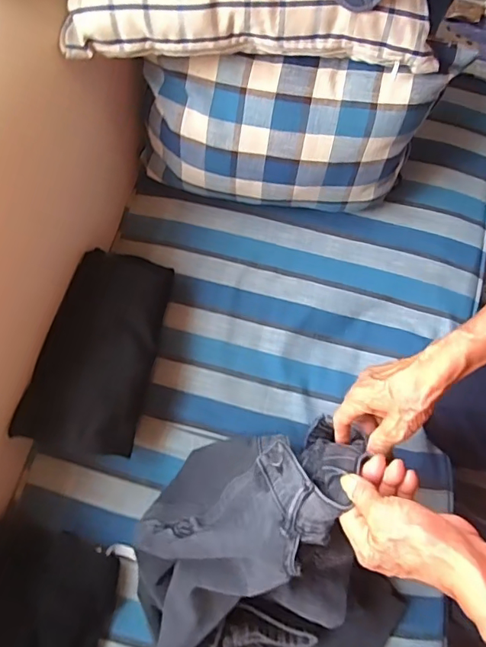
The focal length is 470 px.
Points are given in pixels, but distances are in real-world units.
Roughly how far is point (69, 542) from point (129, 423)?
19.0 centimetres

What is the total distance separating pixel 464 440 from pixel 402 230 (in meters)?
0.364

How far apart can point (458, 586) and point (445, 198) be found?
655 millimetres

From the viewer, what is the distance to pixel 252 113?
626mm

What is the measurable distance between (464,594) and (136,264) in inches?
22.86

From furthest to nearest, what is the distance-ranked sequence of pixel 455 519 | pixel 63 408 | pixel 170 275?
pixel 170 275, pixel 63 408, pixel 455 519

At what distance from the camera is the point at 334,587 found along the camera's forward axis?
66.7cm

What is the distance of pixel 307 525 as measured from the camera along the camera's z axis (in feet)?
1.545

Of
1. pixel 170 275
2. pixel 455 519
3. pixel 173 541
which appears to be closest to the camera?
pixel 455 519

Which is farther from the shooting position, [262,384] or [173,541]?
[262,384]

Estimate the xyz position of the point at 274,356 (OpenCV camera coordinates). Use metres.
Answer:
(0.054, 0.043, 0.810)

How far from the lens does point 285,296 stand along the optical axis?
0.816 meters

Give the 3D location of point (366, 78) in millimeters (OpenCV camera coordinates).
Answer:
(171, -340, 585)

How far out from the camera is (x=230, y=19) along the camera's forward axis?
0.508 meters

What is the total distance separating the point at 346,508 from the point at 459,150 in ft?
2.308

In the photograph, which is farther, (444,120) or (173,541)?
(444,120)

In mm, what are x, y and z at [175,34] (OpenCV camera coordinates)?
(-83, -358, 524)

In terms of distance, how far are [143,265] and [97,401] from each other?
0.212 m

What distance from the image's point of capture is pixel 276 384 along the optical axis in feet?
2.645

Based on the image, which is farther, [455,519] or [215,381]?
[215,381]

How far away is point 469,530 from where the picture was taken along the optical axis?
403 mm

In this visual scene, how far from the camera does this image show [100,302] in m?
0.718

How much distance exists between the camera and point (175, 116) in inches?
25.58
